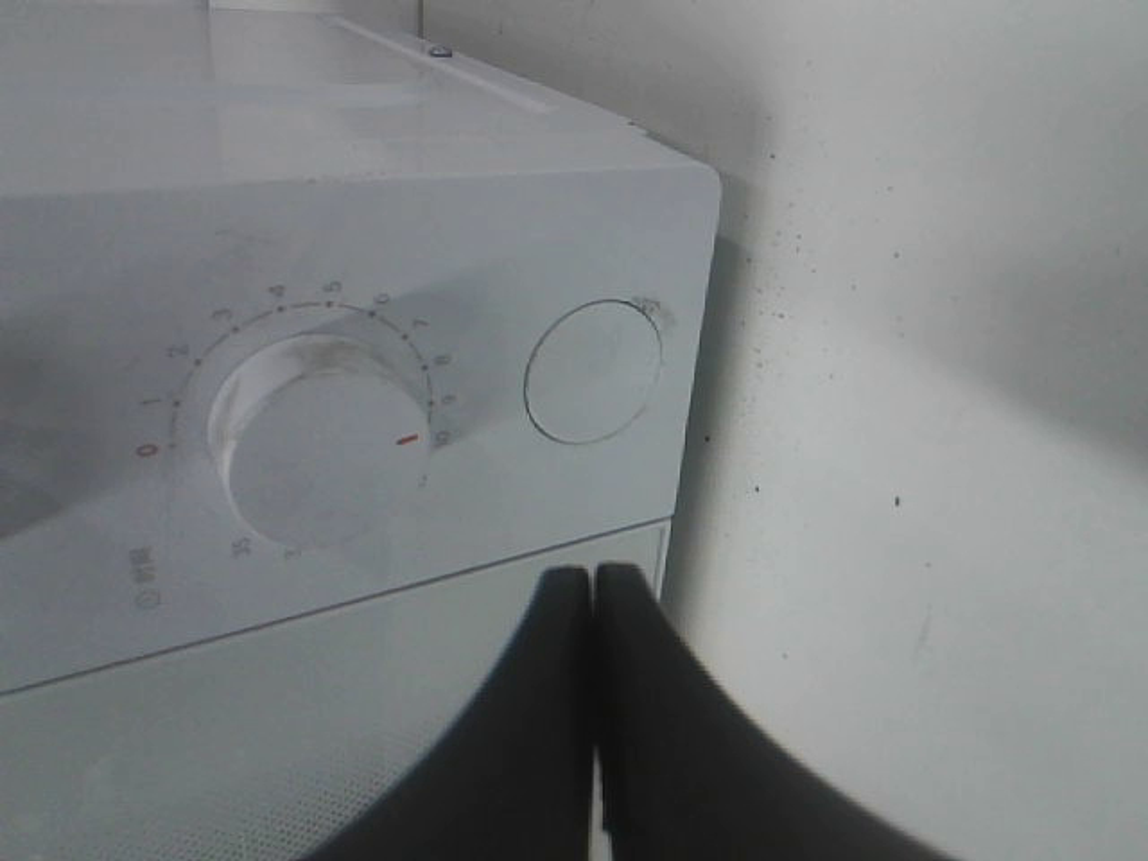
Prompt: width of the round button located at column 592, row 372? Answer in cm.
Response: 3.5

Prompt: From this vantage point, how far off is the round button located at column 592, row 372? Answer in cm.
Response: 19.8

